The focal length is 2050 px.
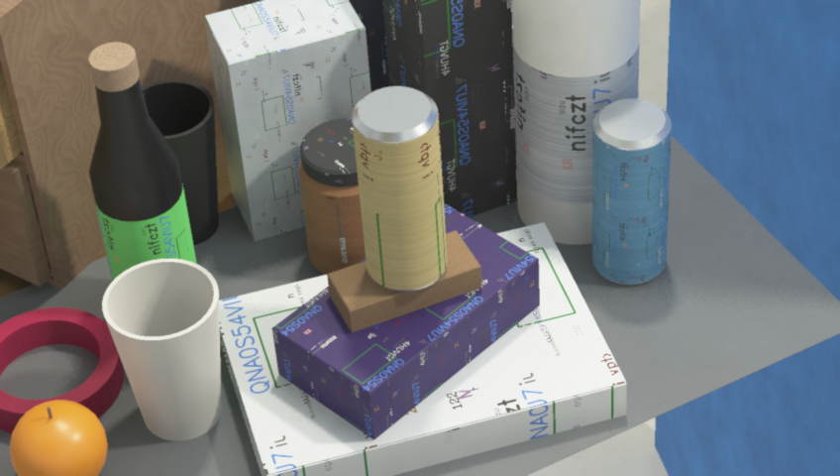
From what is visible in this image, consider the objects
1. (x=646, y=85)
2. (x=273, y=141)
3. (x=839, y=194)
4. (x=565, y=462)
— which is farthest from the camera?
(x=646, y=85)

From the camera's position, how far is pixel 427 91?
1.428 metres

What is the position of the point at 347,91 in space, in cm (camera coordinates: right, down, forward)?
(-5.2, -10.4, 145.7)

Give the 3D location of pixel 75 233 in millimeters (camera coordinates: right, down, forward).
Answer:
(-249, -3, 1481)

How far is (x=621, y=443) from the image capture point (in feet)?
8.165

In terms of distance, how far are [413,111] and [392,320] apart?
0.520 feet

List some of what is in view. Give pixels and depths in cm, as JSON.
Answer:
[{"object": "box", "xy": [387, 303], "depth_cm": 133.0}]

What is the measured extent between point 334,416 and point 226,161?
1.041 ft

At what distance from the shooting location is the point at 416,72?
56.51 inches

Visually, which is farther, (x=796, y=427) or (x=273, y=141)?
(x=796, y=427)

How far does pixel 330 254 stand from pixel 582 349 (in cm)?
20.3

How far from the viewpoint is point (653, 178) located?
1.394m

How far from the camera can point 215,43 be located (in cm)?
143.2

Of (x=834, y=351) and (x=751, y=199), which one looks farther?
(x=751, y=199)

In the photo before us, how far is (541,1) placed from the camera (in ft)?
4.456

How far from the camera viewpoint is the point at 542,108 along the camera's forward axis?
1420mm

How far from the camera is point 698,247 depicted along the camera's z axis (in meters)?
1.487

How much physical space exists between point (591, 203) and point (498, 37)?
142 mm
